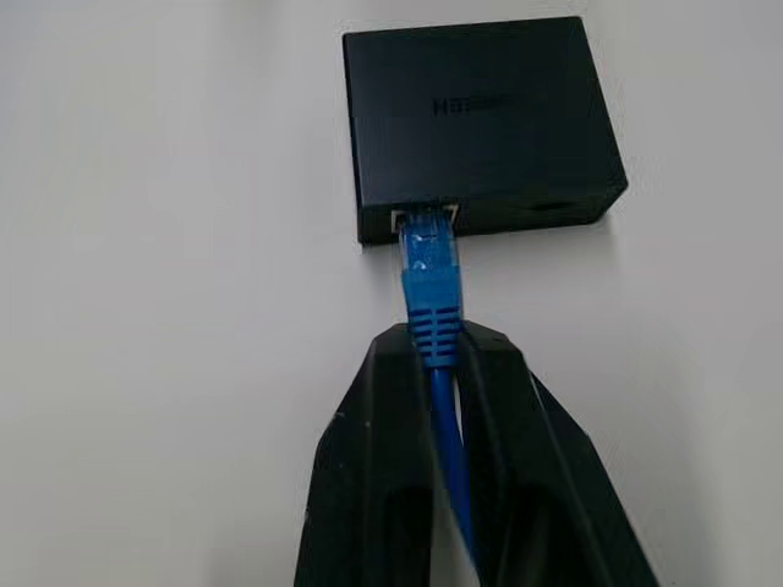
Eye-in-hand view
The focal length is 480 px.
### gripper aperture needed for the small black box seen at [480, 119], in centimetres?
~5.5 centimetres

